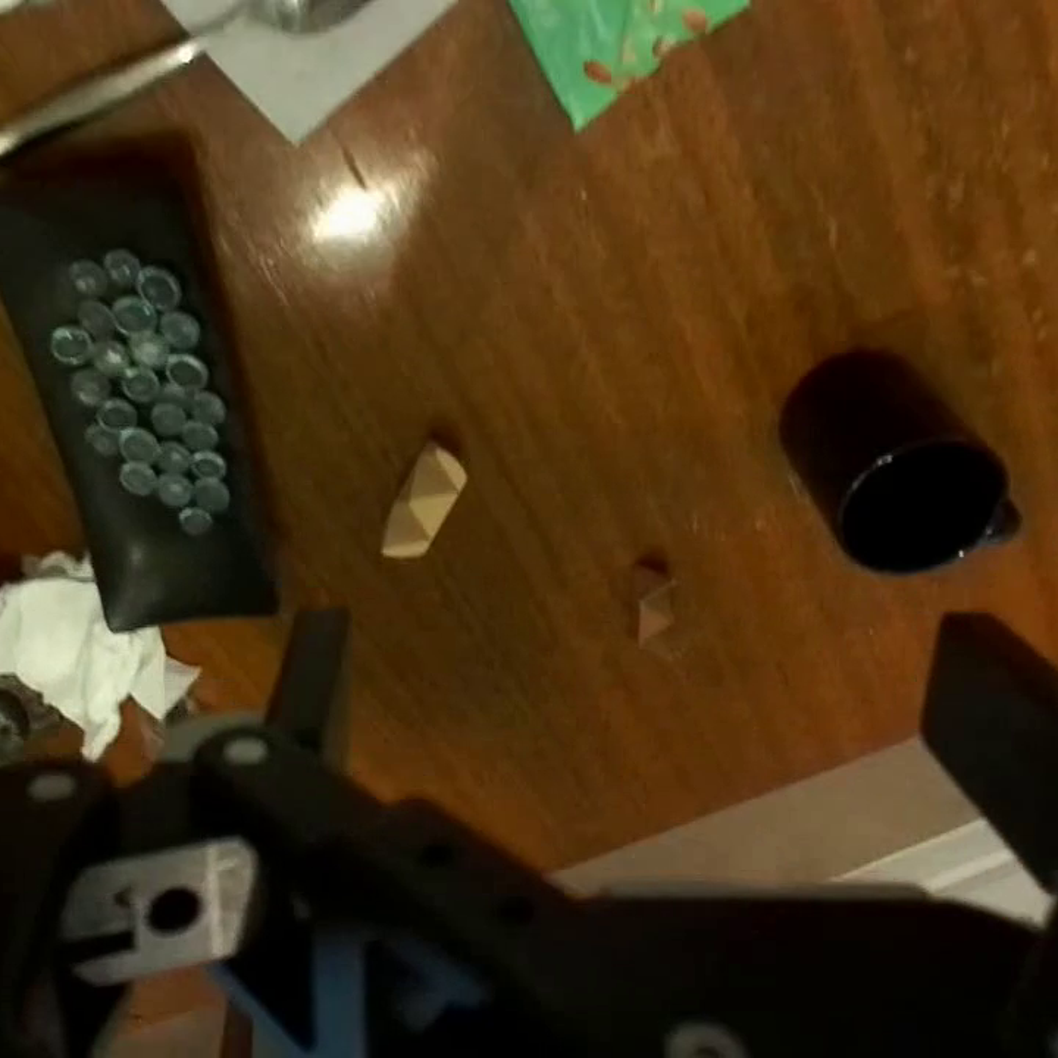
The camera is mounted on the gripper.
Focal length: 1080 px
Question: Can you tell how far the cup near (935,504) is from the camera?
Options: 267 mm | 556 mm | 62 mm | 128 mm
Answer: 556 mm

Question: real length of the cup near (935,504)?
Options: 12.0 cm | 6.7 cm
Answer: 12.0 cm

